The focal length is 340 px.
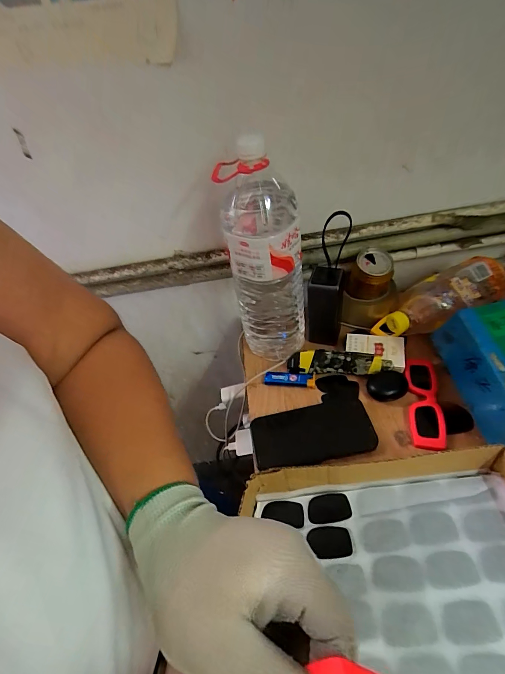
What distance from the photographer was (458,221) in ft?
1.862

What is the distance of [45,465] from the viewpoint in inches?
8.31

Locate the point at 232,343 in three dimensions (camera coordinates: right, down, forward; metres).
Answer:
(-0.044, 0.014, 0.743)

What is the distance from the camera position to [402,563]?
0.354 metres

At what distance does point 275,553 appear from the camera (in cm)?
17.6

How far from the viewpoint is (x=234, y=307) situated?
668 millimetres

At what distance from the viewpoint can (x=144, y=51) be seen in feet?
1.281

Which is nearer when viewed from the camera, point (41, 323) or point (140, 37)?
point (41, 323)

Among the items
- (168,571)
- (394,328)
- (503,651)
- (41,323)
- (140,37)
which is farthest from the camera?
(394,328)

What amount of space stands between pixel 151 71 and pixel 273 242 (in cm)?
24.5

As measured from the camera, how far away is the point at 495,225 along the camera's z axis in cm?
58.1

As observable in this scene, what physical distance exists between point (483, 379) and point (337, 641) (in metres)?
0.347

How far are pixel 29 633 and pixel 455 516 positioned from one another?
39.8 centimetres

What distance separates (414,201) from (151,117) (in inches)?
19.86

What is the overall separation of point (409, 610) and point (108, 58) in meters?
0.677

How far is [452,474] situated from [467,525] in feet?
0.179

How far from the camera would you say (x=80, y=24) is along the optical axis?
374 mm

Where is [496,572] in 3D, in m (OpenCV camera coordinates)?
(0.244, 0.235, 0.341)

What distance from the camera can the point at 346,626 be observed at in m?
0.162

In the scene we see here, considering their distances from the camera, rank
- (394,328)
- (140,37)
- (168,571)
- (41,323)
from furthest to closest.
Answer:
(394,328)
(140,37)
(41,323)
(168,571)

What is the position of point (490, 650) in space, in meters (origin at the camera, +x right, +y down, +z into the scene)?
(0.213, 0.280, 0.304)

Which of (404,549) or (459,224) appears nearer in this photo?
(404,549)
